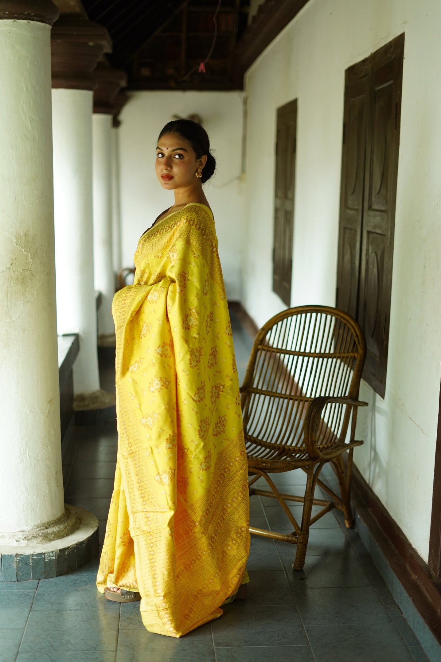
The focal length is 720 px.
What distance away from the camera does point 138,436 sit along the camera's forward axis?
262 cm

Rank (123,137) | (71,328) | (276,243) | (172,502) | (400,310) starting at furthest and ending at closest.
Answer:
(123,137) > (276,243) > (71,328) > (400,310) > (172,502)

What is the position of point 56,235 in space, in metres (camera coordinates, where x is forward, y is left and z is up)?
(5.03, 1.15, 0.67)

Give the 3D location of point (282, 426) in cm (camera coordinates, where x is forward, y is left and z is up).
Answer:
(355, -31, -47)

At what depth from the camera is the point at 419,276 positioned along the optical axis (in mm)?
2836

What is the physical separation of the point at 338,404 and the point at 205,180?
1.41 metres

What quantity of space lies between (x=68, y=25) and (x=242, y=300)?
6.13m

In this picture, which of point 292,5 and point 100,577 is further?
point 292,5

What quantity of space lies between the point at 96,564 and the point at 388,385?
153 cm

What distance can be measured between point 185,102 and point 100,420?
20.5ft

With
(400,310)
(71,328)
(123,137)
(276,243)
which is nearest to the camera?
(400,310)

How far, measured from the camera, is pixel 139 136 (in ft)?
33.5

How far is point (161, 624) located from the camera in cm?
264

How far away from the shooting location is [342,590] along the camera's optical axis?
9.79ft

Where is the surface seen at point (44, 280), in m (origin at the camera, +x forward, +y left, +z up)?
(2.98, 0.73, 0.21)

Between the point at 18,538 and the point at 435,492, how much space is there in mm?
1716

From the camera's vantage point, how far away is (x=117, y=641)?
260cm

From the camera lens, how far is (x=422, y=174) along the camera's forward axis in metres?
2.81

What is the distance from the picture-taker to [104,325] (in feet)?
24.1

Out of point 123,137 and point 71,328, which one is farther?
point 123,137

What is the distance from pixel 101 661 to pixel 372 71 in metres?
2.91

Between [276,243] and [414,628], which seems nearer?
[414,628]

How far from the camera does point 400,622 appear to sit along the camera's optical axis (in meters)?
2.74
